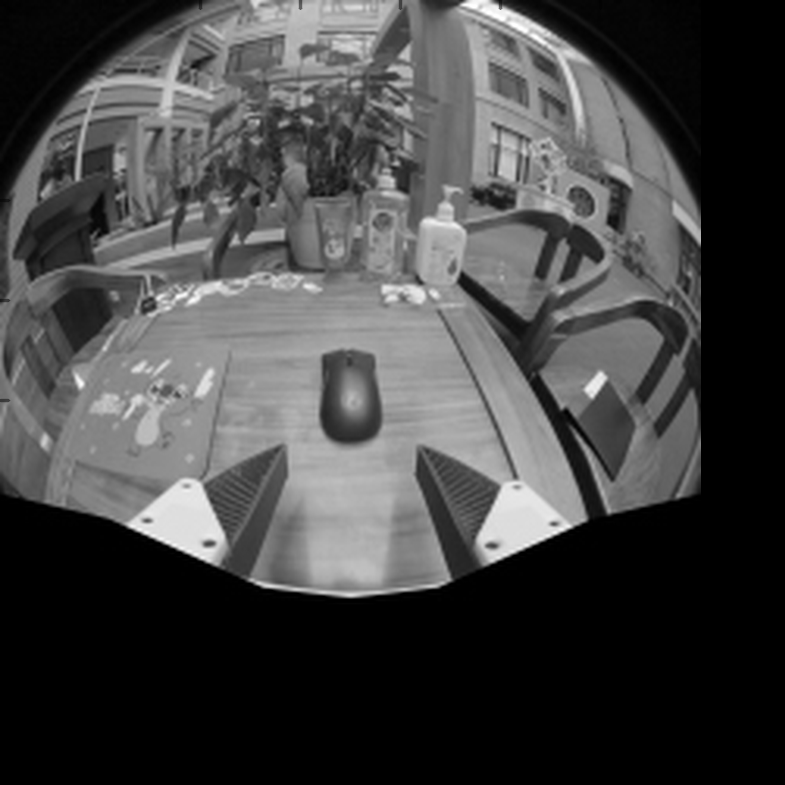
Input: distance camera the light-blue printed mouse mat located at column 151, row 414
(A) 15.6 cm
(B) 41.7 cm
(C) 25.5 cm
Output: C
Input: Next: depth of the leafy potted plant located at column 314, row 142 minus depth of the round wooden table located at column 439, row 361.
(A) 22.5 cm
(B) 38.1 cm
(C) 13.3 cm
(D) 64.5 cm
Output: B
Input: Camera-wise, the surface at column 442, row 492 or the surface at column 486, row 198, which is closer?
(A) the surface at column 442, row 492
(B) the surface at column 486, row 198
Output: A
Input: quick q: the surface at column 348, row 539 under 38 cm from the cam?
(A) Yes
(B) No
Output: A
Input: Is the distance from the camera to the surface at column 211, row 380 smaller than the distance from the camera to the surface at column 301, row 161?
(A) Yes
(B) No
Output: A
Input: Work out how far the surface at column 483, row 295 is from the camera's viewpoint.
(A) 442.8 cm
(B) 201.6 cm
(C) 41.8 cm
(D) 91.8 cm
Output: D
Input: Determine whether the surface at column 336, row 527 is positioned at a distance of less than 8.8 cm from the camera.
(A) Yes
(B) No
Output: B
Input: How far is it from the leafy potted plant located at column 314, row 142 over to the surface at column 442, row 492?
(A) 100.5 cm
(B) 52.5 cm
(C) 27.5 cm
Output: A
